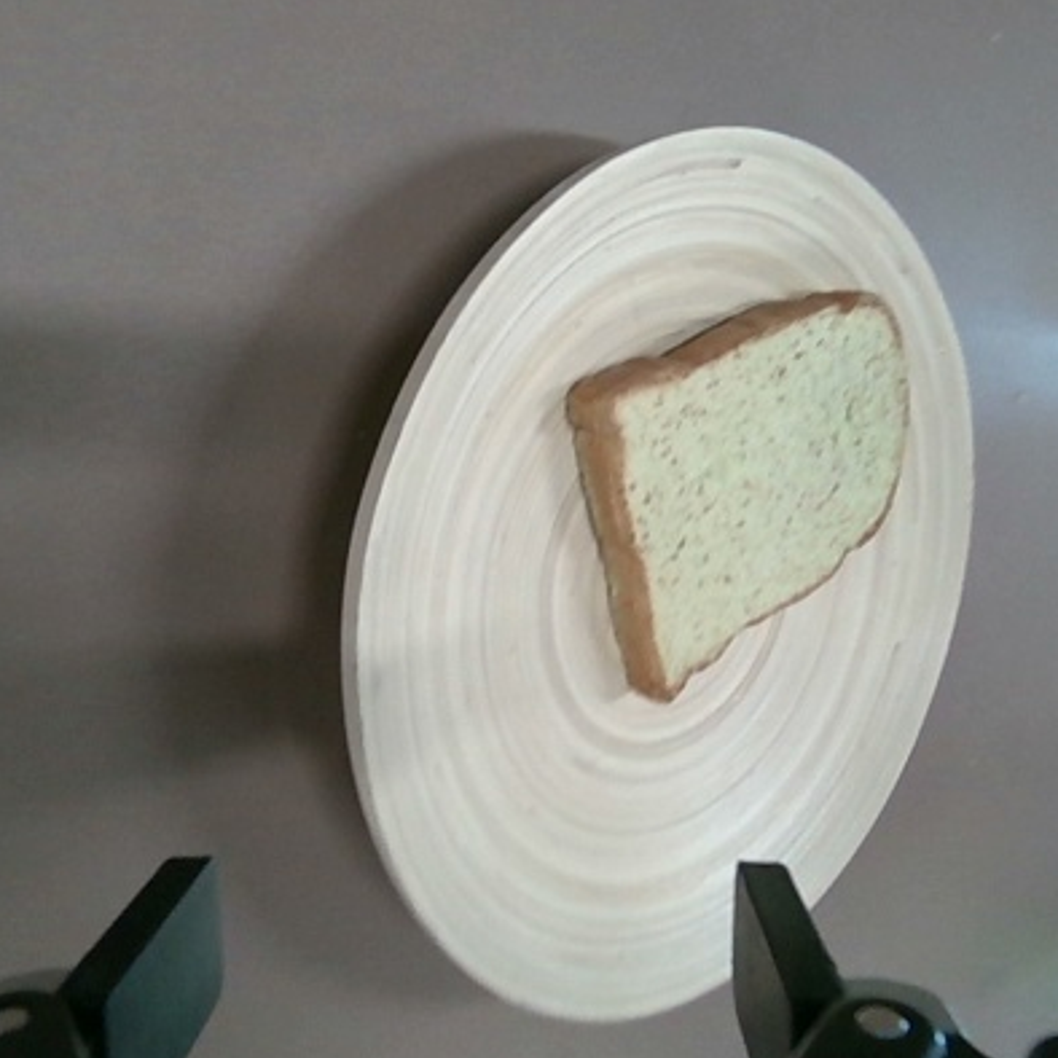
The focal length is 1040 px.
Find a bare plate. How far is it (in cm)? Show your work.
Location: (565, 820)
Endpoints: (512, 999), (797, 143)
Size in the image = √((797 - 512)² + (999 - 143)²) = 902 px
Real size ≈ 28.9 cm
Distance from the camera = focal length · real size / size in the image = 1040 · 28.9 / 902 = 33.3 cm
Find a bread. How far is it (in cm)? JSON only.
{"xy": [737, 452], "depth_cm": 35.6}
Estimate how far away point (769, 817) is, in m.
0.43
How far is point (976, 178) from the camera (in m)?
0.49
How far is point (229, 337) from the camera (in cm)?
27.3
